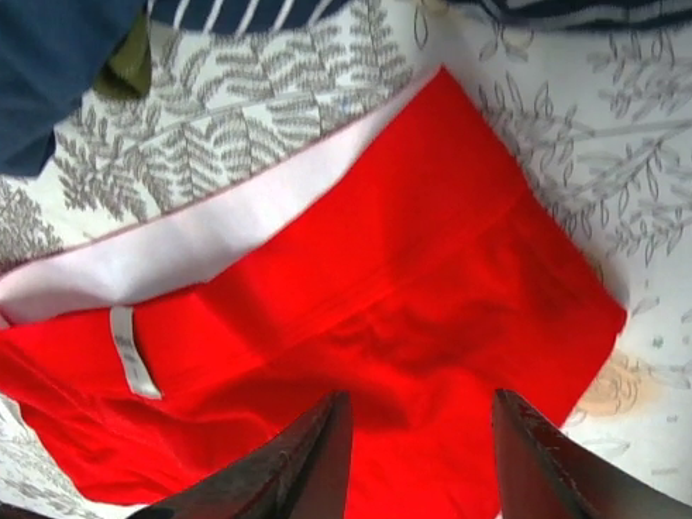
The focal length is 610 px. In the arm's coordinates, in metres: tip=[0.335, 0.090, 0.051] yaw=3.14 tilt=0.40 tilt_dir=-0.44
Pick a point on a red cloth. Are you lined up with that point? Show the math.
Red cloth: at (420, 299)
Spot straight below the gripper: (472, 304)
Gap right in the picture ≈ -0.016 m
Gap up in the picture ≈ -0.002 m
Picture right, in the arm's axes = (cos(yaw), sin(yaw)) = (cos(3.14), sin(3.14)) = (-1.000, 0.002)
Picture up, in the arm's axes = (-sin(yaw), cos(yaw)) = (-0.002, -1.000)
Move = gap right × picture right + gap up × picture up = -0.016 × (-1.000, 0.002) + (-0.002) × (-0.002, -1.000) = (0.016, 0.002) m
Target = tip + move = (0.335, 0.090) + (0.016, 0.002) = (0.351, 0.092) m
Distance to move = √(0.016² + 0.002²) = 0.016 m
Lined up (within 0.02 m)? 0.016 < 0.02, so yes
